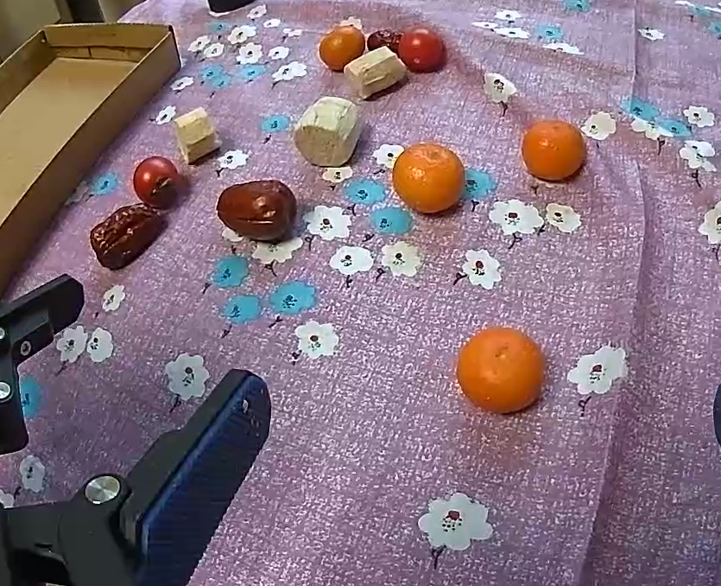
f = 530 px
Please compute the straight-line distance between the spot at (x=150, y=406) and the spot at (x=279, y=407).
A) 3cm
B) 7cm
=> B)
Please compute the straight-line distance between the spot at (x=291, y=216) and the spot at (x=302, y=256).
=> 2cm
Please compute the straight-line distance between the spot at (x=546, y=392) and the spot at (x=285, y=245).
A) 15cm
B) 24cm
=> A)
Would you say the spot at (x=285, y=245) is behind the spot at (x=546, y=392), depth-wise, from the camera's view?
A) No
B) Yes
=> B)
